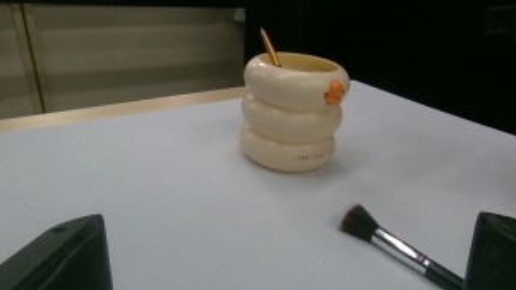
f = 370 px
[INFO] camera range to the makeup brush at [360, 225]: 0.288 meters
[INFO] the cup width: 0.095 meters
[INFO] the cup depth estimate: 0.322 meters
